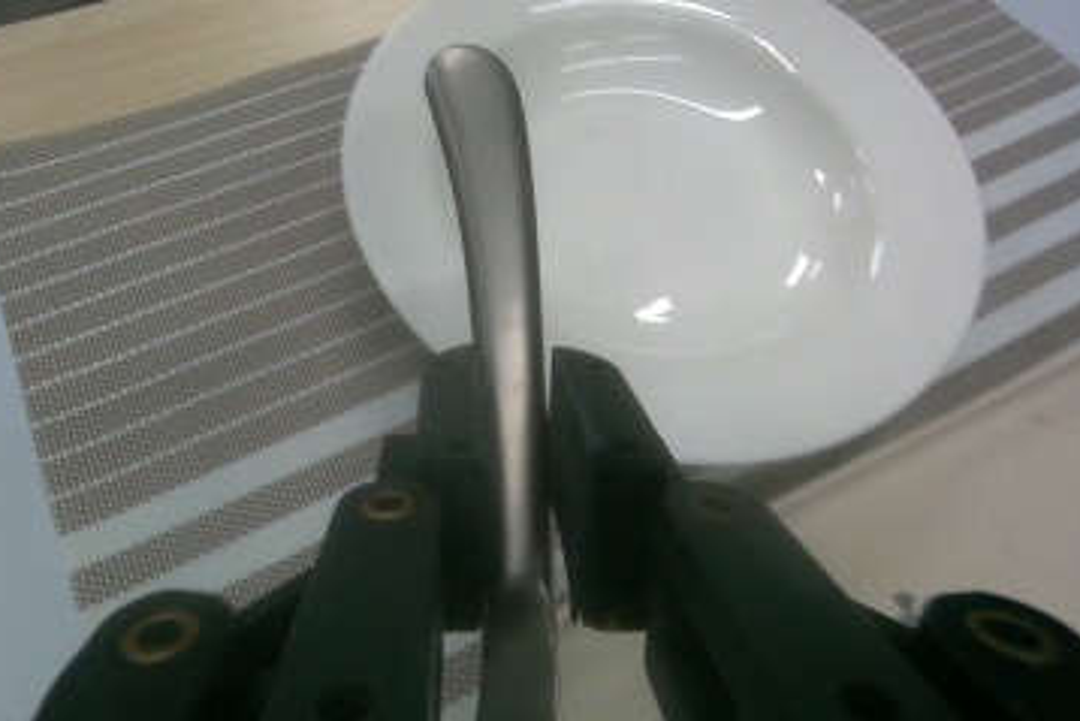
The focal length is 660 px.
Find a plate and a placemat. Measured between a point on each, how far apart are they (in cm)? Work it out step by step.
Plate: at (761, 227), depth ≈ 23.7 cm
Placemat: at (218, 354), depth ≈ 21.5 cm
Difference across the image ≈ 19.6 cm
Depth difference = 23.7 - 21.5 = 2.2 cm
Straight-line distance = √(difference across the image² + depth difference²) = √(19.6² + 2.2²) = 19.7 cm
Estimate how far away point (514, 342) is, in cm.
9.4
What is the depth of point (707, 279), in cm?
22.9
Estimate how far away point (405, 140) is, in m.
0.218
